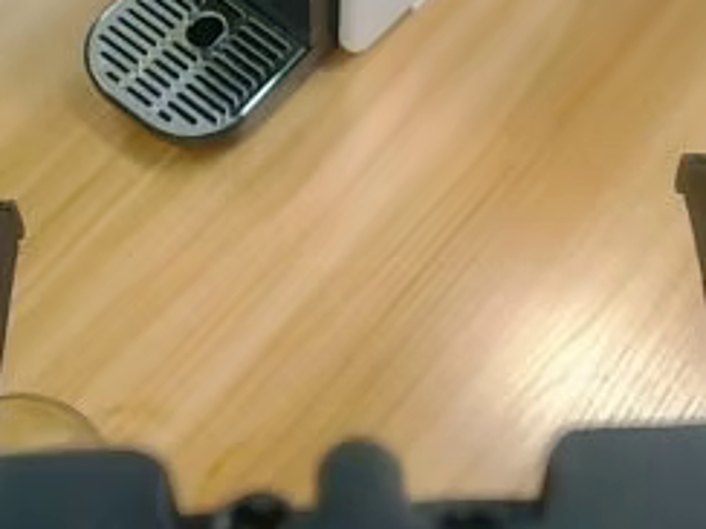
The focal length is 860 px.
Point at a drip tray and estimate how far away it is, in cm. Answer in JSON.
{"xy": [186, 59], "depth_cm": 38.0}
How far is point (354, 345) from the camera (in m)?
0.37
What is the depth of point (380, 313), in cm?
37.1
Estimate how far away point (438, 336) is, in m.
0.37
